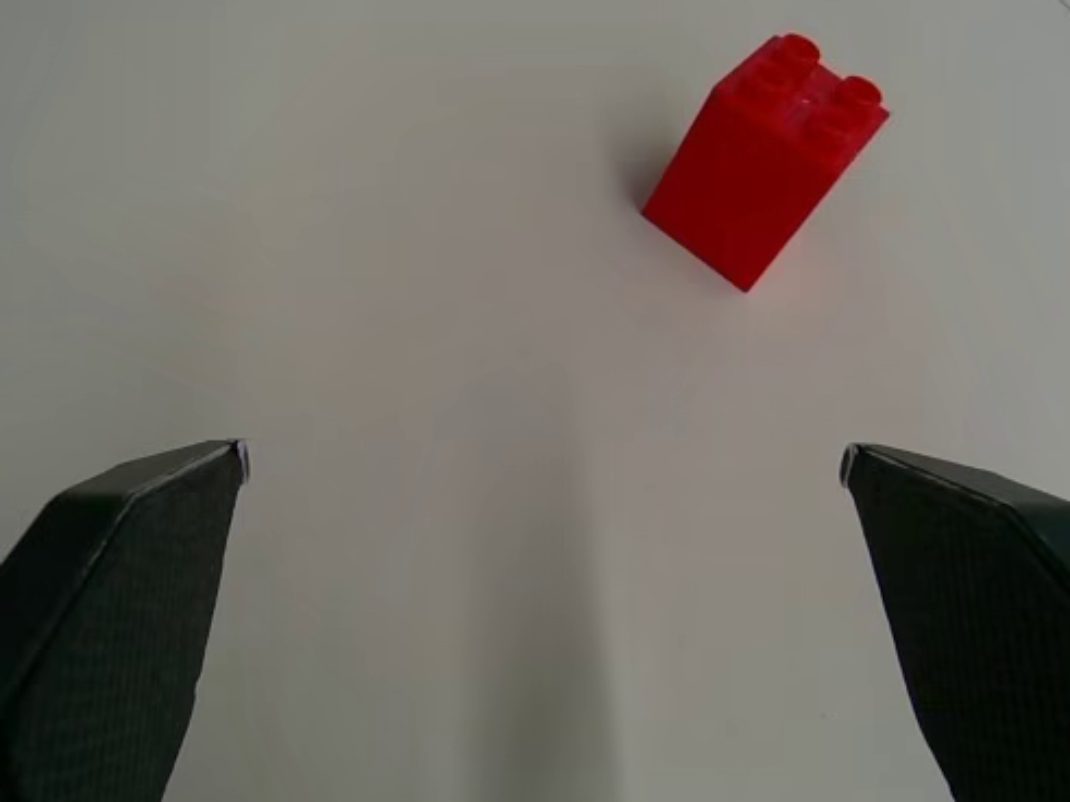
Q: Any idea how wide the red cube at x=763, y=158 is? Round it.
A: Somewhere near 3 cm.
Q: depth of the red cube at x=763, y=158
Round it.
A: 18 cm.
